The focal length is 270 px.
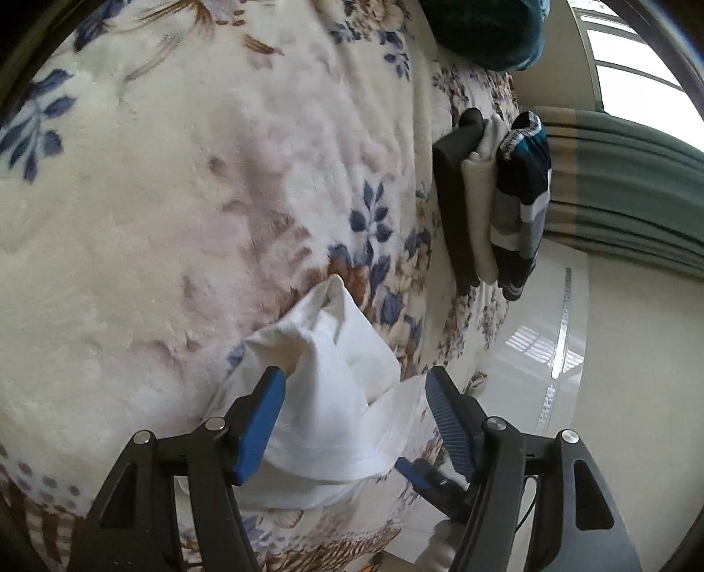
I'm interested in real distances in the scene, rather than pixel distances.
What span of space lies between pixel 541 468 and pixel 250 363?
0.168m

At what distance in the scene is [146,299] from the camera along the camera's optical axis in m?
0.107

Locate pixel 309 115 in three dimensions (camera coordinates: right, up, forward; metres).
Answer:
(-0.034, 0.134, 0.162)

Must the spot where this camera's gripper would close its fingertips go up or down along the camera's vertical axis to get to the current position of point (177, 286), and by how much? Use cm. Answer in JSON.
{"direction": "up", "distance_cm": 4.2}

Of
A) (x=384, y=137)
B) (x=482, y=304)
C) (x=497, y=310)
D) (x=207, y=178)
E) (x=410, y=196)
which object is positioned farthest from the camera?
(x=497, y=310)

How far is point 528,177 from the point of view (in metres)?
0.284

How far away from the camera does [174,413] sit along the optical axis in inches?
4.94

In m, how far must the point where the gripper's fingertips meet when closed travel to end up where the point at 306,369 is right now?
0.044

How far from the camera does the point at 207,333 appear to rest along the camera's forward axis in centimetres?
14.0

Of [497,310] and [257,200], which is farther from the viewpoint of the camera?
[497,310]

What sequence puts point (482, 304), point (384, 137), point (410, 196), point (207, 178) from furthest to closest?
1. point (482, 304)
2. point (410, 196)
3. point (384, 137)
4. point (207, 178)

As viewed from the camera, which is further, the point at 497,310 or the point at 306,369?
the point at 497,310

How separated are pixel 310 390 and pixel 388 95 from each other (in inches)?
11.47

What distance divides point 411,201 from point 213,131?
0.796 ft

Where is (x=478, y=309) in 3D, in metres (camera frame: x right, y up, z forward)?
(0.329, -0.027, 0.674)

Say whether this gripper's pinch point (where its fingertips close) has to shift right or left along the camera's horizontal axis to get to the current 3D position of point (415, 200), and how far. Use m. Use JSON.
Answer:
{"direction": "right", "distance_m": 0.074}

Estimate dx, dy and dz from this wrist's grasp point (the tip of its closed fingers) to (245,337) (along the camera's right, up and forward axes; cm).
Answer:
(-7.1, 1.0, 3.2)

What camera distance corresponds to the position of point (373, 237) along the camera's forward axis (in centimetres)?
25.8

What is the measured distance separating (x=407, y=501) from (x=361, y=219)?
0.850 m

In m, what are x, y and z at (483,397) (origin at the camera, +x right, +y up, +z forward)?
(0.558, -0.428, 1.033)

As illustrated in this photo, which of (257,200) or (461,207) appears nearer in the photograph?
(257,200)

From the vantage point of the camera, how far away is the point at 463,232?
420mm

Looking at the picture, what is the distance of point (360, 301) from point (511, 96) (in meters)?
1.301

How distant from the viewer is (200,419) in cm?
14.1

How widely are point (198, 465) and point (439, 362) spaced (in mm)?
519

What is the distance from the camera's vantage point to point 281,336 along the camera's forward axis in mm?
166

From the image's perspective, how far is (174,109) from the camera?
3.51 inches
